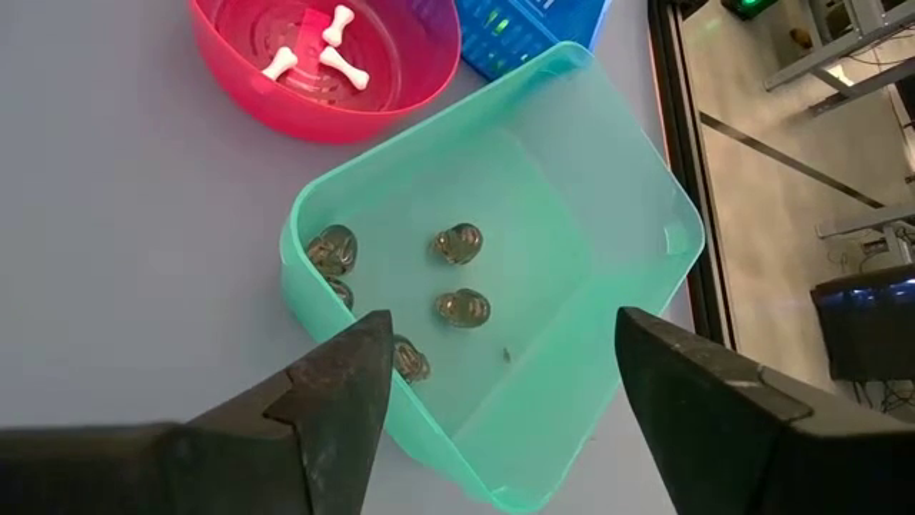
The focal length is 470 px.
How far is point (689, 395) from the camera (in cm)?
7.6
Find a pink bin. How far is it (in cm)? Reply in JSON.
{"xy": [415, 86], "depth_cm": 23.1}
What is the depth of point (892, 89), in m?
3.606
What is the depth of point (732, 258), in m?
1.873
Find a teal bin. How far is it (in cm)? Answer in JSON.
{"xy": [629, 258], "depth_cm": 27.3}
